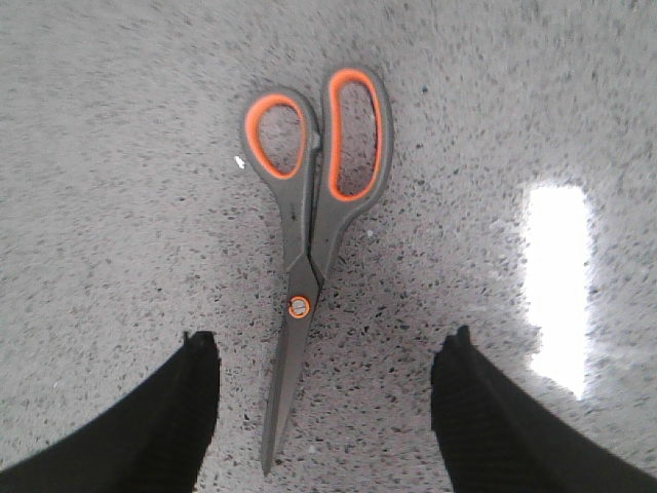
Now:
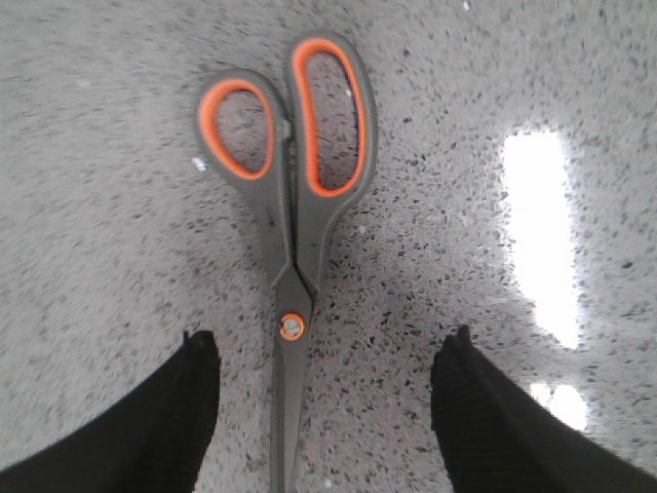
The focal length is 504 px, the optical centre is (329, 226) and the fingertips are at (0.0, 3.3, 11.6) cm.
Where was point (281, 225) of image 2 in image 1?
[301, 220]
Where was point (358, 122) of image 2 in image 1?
[377, 141]
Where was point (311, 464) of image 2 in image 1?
[299, 431]
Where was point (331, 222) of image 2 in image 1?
[343, 223]
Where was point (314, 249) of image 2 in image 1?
[326, 243]
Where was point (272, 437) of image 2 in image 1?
[269, 403]
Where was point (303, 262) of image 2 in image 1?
[315, 253]
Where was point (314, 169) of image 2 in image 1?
[335, 177]
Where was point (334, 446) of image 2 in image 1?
[321, 417]
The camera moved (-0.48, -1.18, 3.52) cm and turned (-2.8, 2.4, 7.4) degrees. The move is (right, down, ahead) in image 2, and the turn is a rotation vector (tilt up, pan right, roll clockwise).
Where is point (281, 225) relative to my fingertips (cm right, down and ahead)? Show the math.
Same point in image 1: (301, 220)
Lens distortion: small
Without the rotation = (301, 220) rotated by (2.8, -2.4, -7.4) degrees = (278, 200)
Shift in y = 200 - 225 = -25 px
Pixels from centre = 200 - 226 = -26 px
Depth = (focal length * move down - pixels from centre * move ahead) / shift = (504 * (-1.18) - (-26) * 3.52) / (-25) = (-594.72 - (-91.52)) / (-25) = -503.2 / (-25) = 20.1 cm
Right of the camera = (x - centre x) * depth / focal length = (281 - 329) * 20.1 / 504 = -1.9 cm
Down from the camera = (y - centre y) * depth / focal length = (225 - 226) * 20.1 / 504 = 0.0 cm
Offset = (right, down, depth) - fingertips = (-1.9, 0.0, 20.1) - (0.0, 3.3, 11.6) = (-1.9, -3.3, 8.5) cm
If I closed now, would that point be between the fingertips? no
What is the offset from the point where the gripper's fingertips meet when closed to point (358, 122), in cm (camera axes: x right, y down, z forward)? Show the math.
Same point in image 1: (377, 141)
Lens distortion: small
Without the rotation = (377, 141) rotated by (2.8, -2.4, -7.4) degrees = (343, 112)
Shift in x = 343 - 358 = -15 px
Pixels from centre = 343 - 329 = 14 px
Depth = (focal length * move right - pixels from centre * move ahead) / shift = (504 * (-0.48) - 14 * 3.52) / (-15) = (-241.92 - 49.28) / (-15) = -291.2 / (-15) = 19.4 cm
Right of the camera = (x - centre x) * depth / focal length = (358 - 329) * 19.4 / 504 = 1.1 cm
Down from the camera = (y - centre y) * depth / focal length = (122 - 226) * 19.4 / 504 = -4.0 cm
Offset = (right, down, depth) - fingertips = (1.1, -4.0, 19.4) - (0.0, 3.3, 11.6) = (1.1, -7.3, 7.8) cm
If I closed now, would that point be between the fingertips? no
